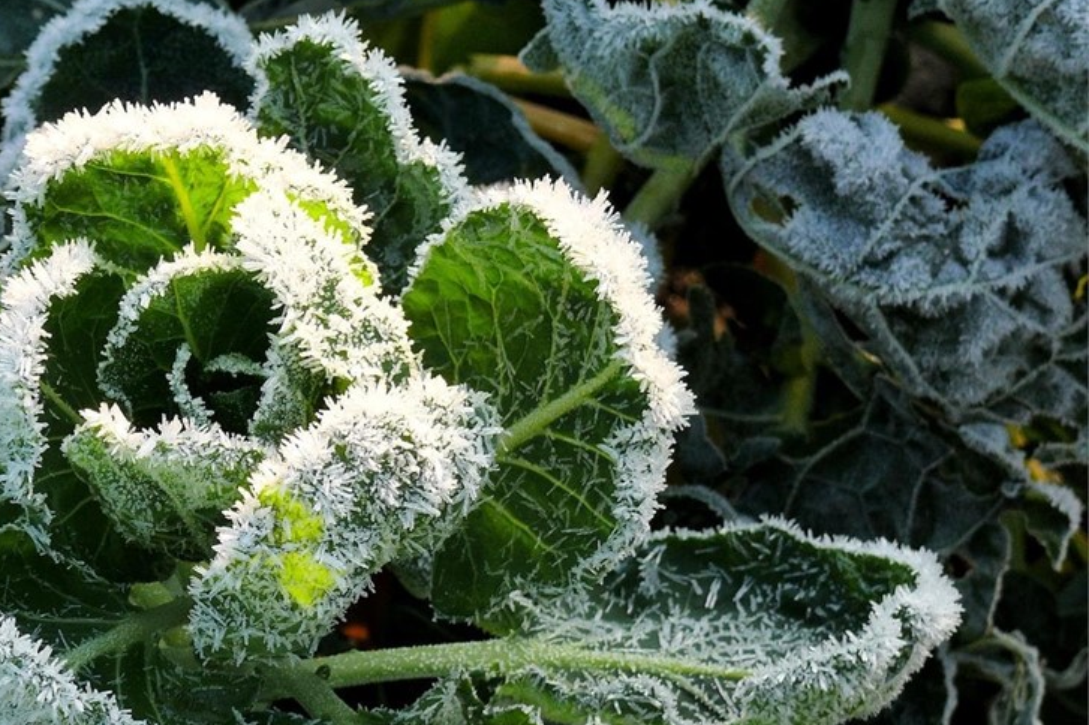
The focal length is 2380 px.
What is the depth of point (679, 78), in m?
0.721
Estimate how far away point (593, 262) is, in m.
0.558
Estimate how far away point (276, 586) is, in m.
0.538
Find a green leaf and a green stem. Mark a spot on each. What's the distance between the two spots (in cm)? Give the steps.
Green leaf: at (734, 638), depth ≈ 62.7 cm
Green stem: at (478, 664), depth ≈ 61.8 cm
Gap across the image ≈ 6.8 cm
Depth gap = 62.7 − 61.8 = 0.9 cm
Distance = √(gap across the image² + depth gap²) = √(6.8² + 0.9²) = 6.9 cm
